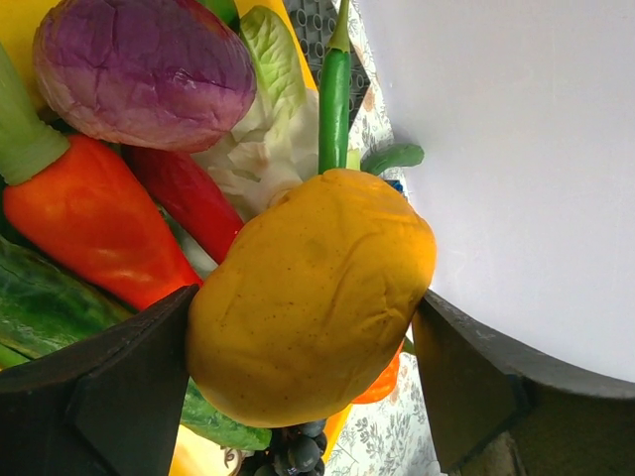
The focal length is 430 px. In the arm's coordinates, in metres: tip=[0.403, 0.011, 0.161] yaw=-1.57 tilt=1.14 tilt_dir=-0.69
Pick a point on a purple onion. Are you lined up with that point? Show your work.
Purple onion: pixel (145, 71)
Where the gripper would land if lowered straight down: (194, 278)
Error right in the picture ~ -0.038 m
Error up in the picture ~ 0.072 m
Picture right, in the arm's axes = (cos(yaw), sin(yaw)) = (cos(-1.57), sin(-1.57)) = (0.001, -1.000)
Picture up, in the arm's axes = (-sin(yaw), cos(yaw)) = (1.000, 0.001)
Move = error right * picture right + error up * picture up = -0.038 * (0.001, -1.000) + 0.072 * (1.000, 0.001) = (0.072, 0.038) m
New position = tip + move = (0.403, 0.011) + (0.072, 0.038) = (0.475, 0.049) m
Length of the move = sqrt(0.072**2 + 0.038**2) = 0.081 m
Lined up (within 0.02 m)? 0.081 >= 0.02, so no
